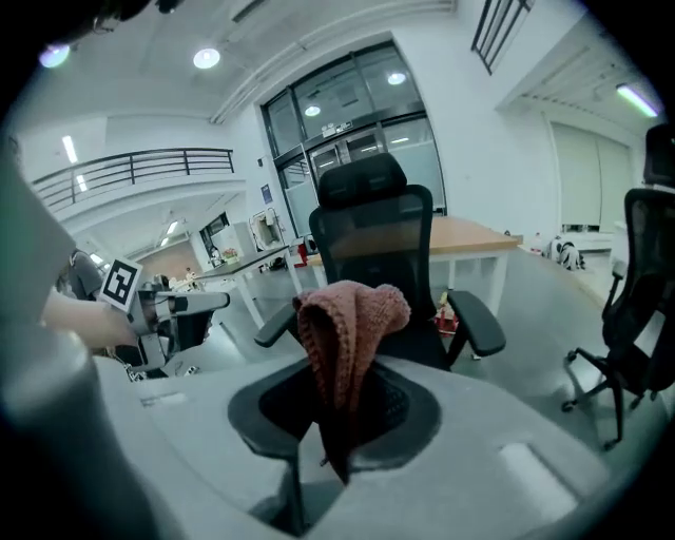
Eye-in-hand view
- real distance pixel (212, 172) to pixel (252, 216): 5.2 feet
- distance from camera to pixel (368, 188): 1.9 feet
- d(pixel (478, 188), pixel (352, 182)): 9.2 feet
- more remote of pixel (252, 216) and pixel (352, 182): Pixel (252, 216)
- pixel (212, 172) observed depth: 9.8 feet
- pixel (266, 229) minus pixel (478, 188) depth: 5.5 feet
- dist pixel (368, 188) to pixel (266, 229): 12.0 feet
